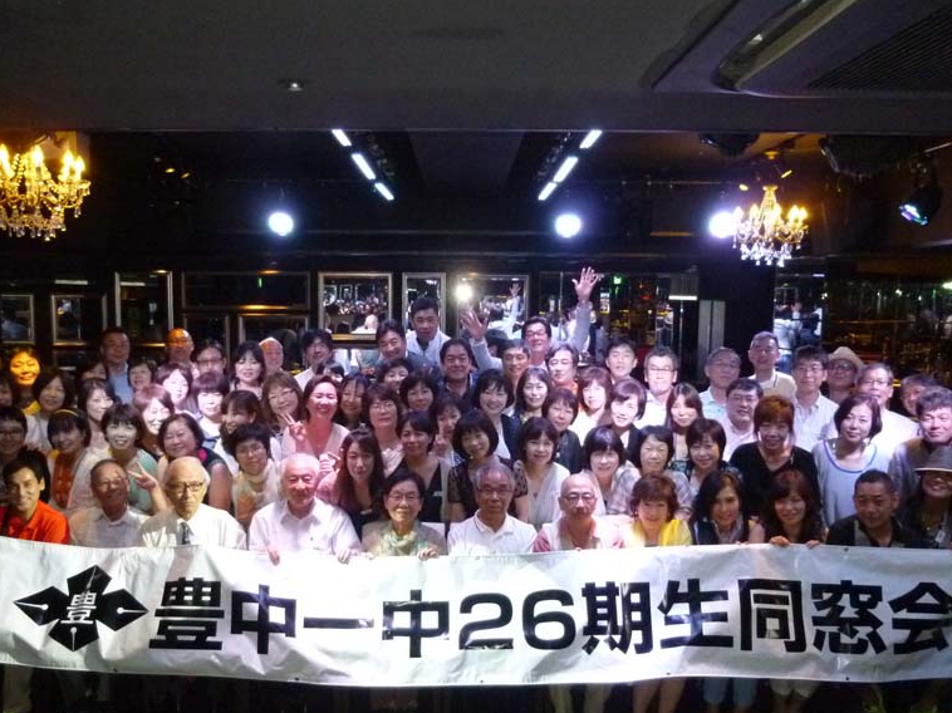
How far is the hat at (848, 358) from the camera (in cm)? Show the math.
Opposite edges: (828, 354), (863, 366)
True size ≈ 23.6 cm
Size in pixels = √((863 - 828)² + (366 - 354)²) = 37 px
Focal length ≈ 930 px
Distance = focal length × true size / size in pixels = 930 × 23.6 / 37 = 593.2 cm
